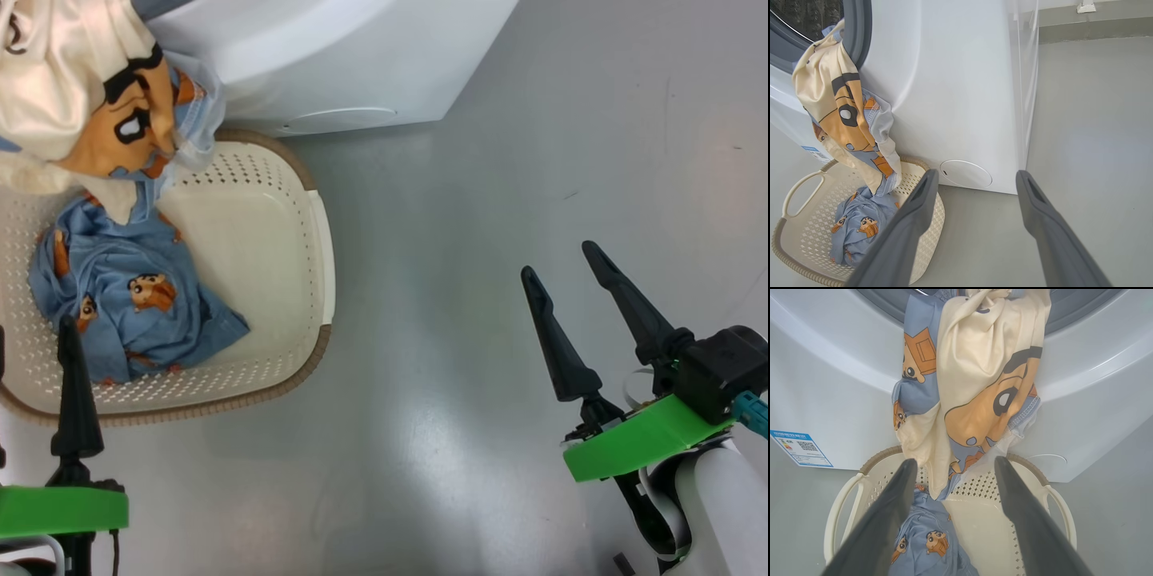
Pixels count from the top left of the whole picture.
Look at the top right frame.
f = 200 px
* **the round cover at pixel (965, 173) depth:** 0.386 meters
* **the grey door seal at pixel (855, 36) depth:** 0.234 meters
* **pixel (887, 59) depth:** 0.250 meters
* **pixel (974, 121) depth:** 0.263 meters
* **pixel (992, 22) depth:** 0.162 meters
